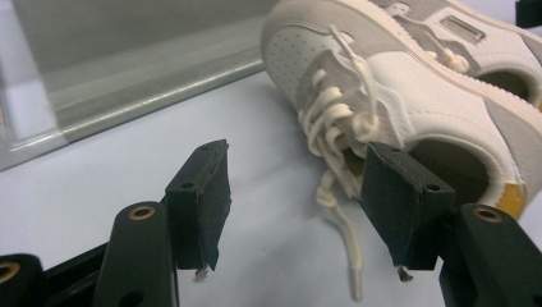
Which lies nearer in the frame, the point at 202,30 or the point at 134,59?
the point at 134,59

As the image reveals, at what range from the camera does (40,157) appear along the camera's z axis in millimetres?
155

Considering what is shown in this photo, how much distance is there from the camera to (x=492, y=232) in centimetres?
6.1

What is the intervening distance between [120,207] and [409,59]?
0.155m

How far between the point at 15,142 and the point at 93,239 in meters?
0.078

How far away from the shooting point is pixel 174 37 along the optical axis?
24.1 cm

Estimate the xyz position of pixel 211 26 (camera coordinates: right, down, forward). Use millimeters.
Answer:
(-56, -119, 259)

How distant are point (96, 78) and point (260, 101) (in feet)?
0.389

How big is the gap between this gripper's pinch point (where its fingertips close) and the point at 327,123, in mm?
32

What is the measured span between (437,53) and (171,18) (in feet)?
0.753

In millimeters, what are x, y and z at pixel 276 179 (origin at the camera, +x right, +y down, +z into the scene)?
(3, 15, 156)

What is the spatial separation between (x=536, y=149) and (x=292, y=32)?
12.1cm

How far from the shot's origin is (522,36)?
0.156 meters

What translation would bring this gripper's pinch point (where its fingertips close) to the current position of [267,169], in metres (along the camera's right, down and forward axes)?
(-0.011, 0.002, 0.046)

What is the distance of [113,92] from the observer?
189 millimetres

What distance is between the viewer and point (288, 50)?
152 mm

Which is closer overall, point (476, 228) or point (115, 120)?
point (476, 228)

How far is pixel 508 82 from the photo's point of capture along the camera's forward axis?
0.154 meters

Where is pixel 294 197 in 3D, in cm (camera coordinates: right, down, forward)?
(1.3, 2.4, 15.0)

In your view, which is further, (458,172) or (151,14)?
(151,14)

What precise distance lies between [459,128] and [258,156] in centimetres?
10.1

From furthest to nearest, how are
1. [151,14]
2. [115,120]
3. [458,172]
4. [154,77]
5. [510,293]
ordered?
[151,14] > [154,77] > [115,120] > [458,172] > [510,293]

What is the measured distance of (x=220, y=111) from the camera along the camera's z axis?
18.9cm

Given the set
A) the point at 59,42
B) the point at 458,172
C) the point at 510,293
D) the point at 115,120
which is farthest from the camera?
the point at 59,42

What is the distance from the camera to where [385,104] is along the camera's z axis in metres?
0.120

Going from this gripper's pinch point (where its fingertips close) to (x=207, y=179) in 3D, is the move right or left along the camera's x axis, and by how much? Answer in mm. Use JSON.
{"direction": "left", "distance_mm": 27}

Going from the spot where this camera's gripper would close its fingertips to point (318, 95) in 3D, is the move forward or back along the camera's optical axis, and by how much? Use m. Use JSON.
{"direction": "forward", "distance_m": 0.021}
